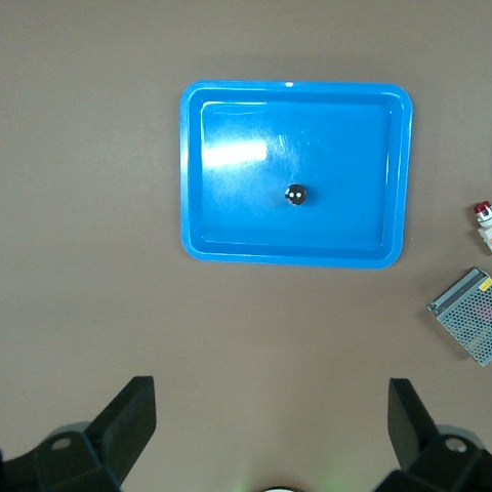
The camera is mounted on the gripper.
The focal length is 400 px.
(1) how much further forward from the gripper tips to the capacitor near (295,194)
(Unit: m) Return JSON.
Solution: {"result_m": 0.416}
